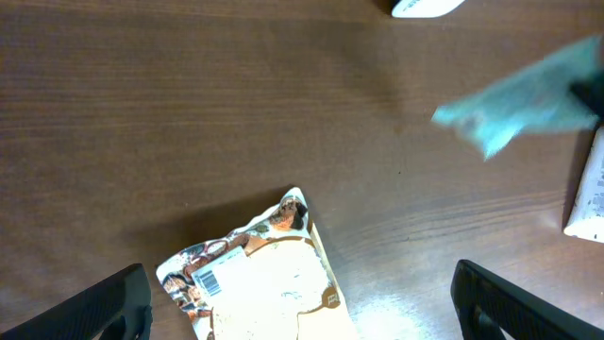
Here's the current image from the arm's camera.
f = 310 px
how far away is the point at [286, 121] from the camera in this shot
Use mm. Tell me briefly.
Maybe 323 mm.

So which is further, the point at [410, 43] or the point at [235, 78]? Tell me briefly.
The point at [410, 43] is further.

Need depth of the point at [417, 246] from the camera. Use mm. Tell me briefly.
Estimated at 388 mm.

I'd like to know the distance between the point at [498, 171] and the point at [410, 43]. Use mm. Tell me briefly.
About 223 mm apart.

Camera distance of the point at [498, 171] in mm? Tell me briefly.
The point at [498, 171] sits about 434 mm away.

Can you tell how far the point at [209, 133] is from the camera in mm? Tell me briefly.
That's 297 mm.

